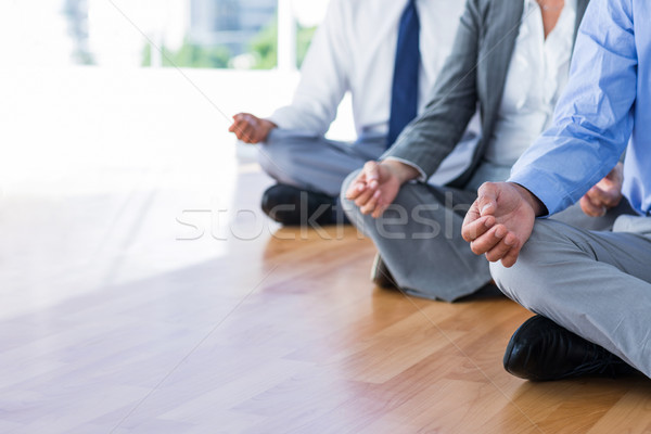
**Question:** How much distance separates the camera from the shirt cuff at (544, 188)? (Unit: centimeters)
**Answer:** 200.1 cm.

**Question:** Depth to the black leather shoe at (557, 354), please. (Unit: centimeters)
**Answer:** 201.7 cm.

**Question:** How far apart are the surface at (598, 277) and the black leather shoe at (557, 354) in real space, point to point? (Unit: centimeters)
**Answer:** 14.4 cm.

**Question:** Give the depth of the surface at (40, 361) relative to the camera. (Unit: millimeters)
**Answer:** 2155 mm.

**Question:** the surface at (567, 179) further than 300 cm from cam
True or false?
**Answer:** False.

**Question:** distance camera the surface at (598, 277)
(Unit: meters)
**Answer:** 1.960 m.

